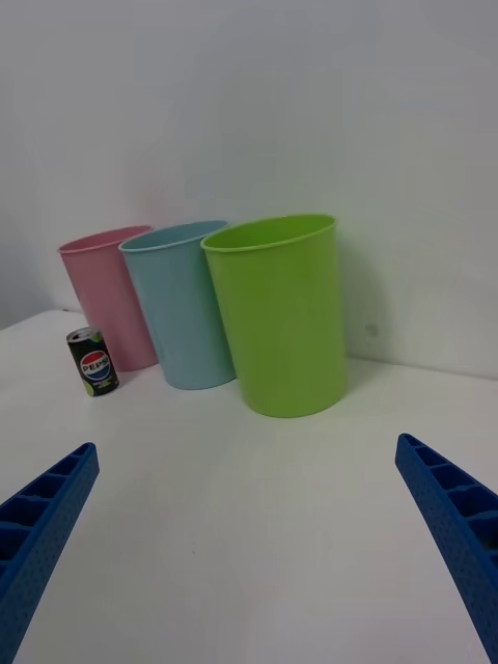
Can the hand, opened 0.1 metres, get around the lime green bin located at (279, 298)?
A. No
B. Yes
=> A.
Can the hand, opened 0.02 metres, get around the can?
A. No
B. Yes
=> A.
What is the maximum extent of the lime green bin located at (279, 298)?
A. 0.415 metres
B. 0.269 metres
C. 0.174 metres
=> B.
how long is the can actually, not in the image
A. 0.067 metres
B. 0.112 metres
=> B.
